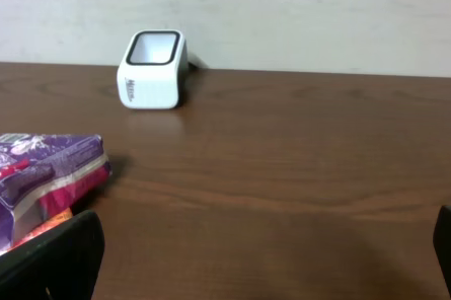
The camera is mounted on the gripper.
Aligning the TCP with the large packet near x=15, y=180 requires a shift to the left.
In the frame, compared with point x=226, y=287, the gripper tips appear higher.
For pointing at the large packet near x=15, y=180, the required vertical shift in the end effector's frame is down.
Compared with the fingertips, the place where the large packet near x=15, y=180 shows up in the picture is higher.
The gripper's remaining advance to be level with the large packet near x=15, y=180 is 0.135 m.
